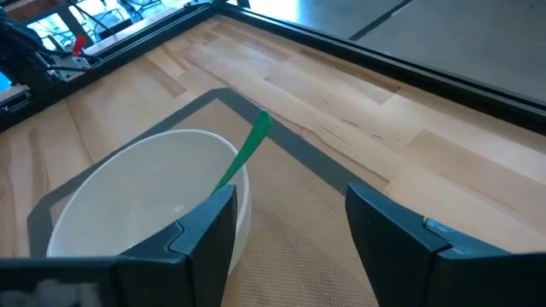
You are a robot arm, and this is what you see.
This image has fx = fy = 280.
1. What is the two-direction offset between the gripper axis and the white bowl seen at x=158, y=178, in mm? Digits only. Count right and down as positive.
[-114, 57]
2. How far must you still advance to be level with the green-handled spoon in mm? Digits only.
83
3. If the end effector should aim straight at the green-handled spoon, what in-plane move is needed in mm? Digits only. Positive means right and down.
[-17, -7]
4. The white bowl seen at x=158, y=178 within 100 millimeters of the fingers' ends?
nope
